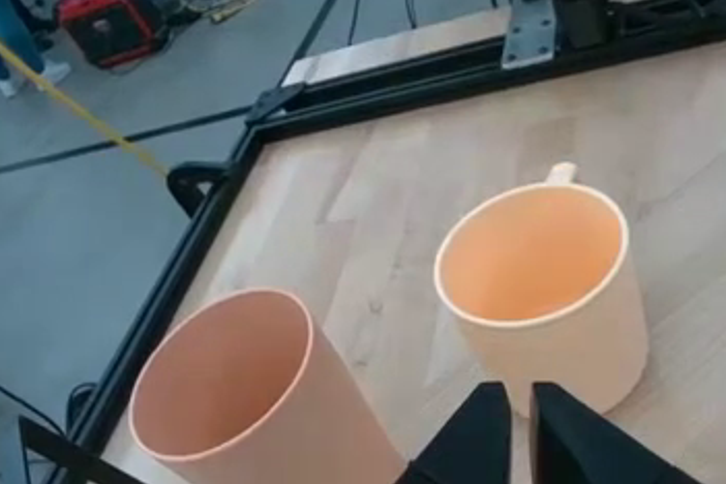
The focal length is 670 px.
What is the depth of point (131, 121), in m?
3.259
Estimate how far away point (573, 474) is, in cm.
7.7
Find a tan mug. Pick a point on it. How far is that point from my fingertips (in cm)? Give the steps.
Where the fingertips would meet: pixel (520, 417), depth ≈ 11.0 cm
Tan mug: pixel (538, 290), depth ≈ 34.4 cm
Forward = object depth - fingertip depth = 34.4 - 11.0 = 23.4 cm
Right of the fingertips ≈ 3.1 cm
Down from the fingertips ≈ -2.4 cm
Straight-line distance = √(forward² + right² + down²) = √(23.4² + 3.1² + (-2.4)²) = 23.7 cm
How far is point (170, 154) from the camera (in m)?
2.943
